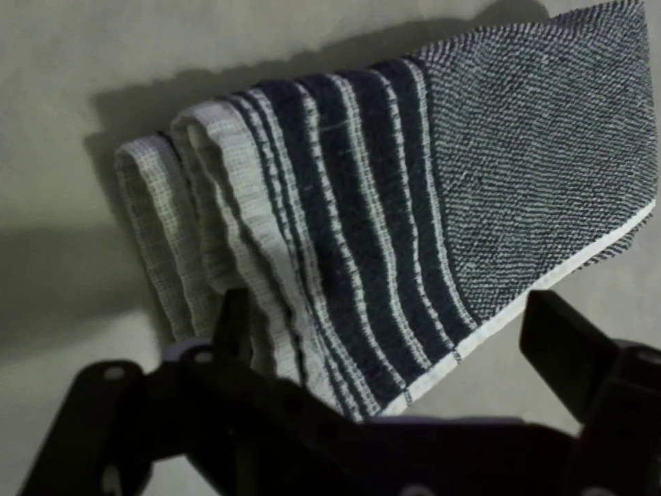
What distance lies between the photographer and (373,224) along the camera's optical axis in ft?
0.670

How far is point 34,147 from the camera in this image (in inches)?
6.21

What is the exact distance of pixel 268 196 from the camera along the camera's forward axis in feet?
0.544

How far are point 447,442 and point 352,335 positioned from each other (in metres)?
0.109

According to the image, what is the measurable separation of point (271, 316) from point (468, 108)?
0.146 metres

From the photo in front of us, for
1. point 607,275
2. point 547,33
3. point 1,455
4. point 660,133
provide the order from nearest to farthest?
point 1,455, point 547,33, point 607,275, point 660,133

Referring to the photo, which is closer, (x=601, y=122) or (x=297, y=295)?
(x=297, y=295)

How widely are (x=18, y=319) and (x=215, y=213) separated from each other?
0.071m

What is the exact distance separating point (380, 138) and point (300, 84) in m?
0.039

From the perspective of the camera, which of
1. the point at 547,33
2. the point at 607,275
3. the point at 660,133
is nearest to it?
the point at 547,33

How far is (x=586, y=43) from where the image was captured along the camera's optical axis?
286 mm

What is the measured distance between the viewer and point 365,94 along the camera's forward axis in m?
0.195

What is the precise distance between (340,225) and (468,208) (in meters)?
0.081

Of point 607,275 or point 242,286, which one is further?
point 607,275

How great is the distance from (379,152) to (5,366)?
0.496 ft

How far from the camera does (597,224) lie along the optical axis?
31.1 cm

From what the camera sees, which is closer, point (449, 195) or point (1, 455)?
point (1, 455)

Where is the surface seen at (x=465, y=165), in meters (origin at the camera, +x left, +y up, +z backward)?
(-0.063, 0.038, -0.241)

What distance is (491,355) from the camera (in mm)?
317

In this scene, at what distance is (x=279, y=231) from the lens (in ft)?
0.562

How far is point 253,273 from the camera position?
161 mm

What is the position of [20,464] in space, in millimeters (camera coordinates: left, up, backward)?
(99, -70, -155)

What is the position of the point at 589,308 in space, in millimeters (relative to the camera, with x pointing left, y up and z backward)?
(-196, -46, -399)
